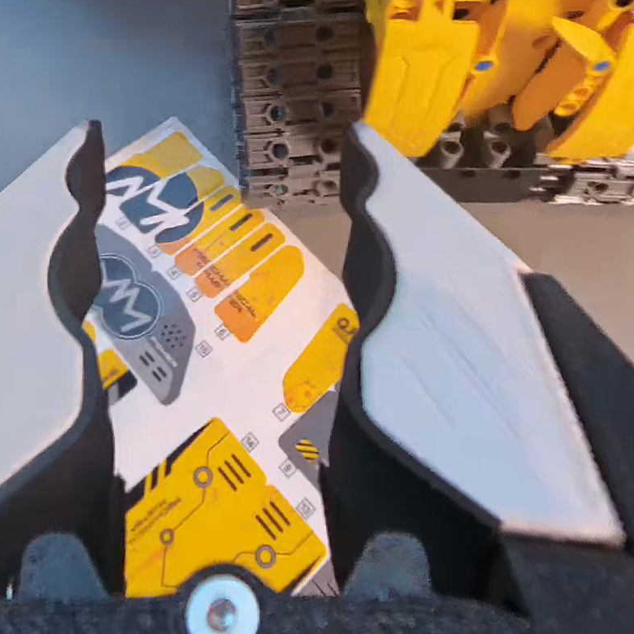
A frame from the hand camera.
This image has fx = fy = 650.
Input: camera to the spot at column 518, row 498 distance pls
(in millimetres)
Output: ~72 millimetres.
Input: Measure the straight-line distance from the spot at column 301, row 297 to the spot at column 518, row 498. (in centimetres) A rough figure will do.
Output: ~17 centimetres.
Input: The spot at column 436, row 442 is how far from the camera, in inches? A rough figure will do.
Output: ~3 inches.
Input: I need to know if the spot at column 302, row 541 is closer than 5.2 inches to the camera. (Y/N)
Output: N.
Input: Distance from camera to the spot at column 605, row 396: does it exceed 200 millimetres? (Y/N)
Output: N.
